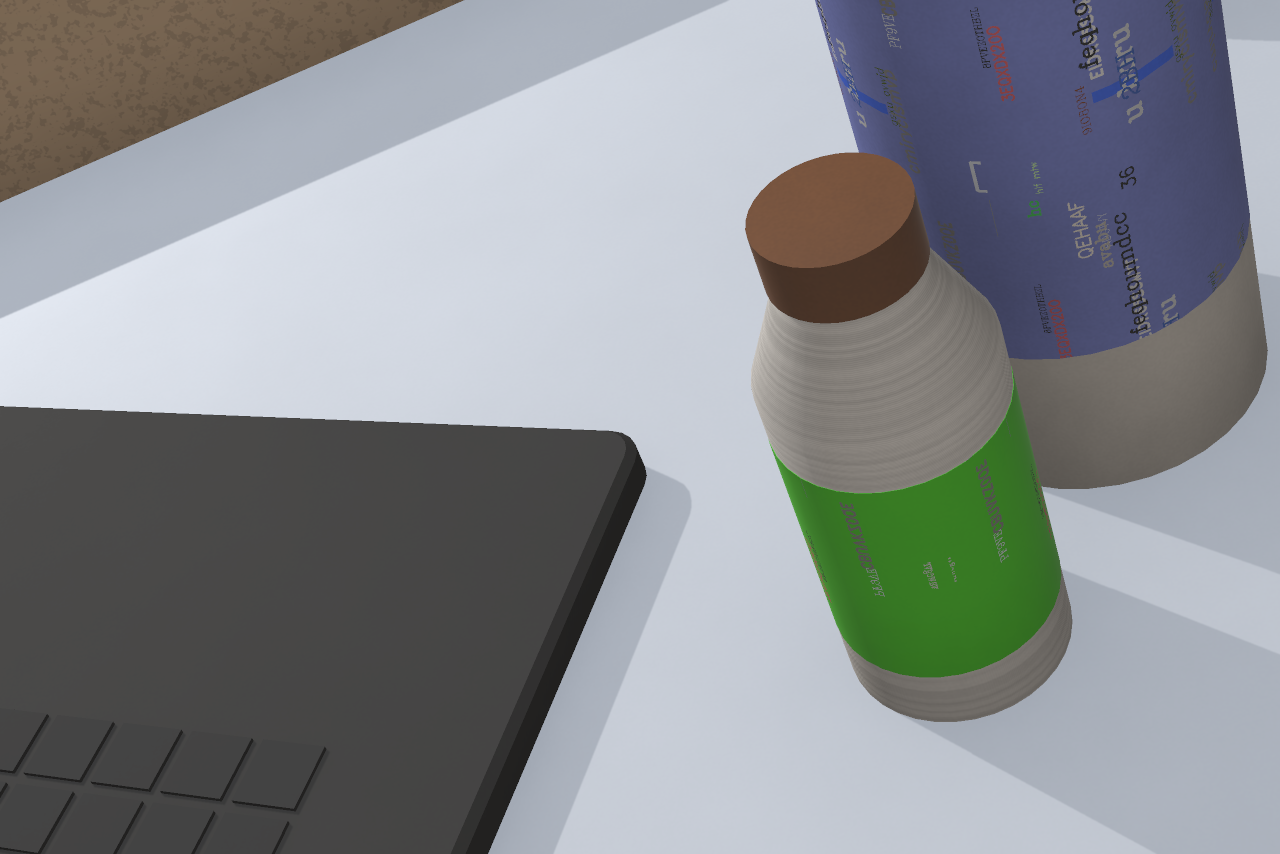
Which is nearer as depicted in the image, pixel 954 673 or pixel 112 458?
pixel 954 673

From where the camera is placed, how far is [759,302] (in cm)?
54.1

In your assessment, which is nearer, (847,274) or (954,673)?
(847,274)

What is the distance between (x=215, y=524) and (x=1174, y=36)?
25.8 cm

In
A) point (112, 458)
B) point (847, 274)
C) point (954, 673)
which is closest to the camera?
point (847, 274)

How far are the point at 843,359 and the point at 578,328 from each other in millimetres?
189

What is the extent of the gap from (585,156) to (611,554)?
0.158 m

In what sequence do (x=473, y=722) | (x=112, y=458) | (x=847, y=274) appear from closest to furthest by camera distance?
1. (x=847, y=274)
2. (x=473, y=722)
3. (x=112, y=458)

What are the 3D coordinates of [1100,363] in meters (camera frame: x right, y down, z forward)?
(0.094, -0.013, 0.439)

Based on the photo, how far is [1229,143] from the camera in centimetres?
42.7

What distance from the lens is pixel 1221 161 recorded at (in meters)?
0.425

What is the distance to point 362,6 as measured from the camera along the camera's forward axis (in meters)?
0.677

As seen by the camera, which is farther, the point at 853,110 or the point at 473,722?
the point at 473,722

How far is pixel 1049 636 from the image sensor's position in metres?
0.428

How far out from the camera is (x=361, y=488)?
51.8 cm

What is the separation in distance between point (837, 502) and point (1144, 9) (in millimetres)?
105

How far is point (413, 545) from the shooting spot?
1.635 ft

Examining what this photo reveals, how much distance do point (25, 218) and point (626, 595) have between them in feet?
0.937

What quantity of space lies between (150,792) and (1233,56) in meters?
0.324

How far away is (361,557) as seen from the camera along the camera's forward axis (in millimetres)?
501

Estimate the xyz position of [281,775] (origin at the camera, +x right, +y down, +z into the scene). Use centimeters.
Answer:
(-7.7, 7.4, 45.9)

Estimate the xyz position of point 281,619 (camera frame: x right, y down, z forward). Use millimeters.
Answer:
(-82, 44, 494)

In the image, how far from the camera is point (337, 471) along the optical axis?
525 millimetres
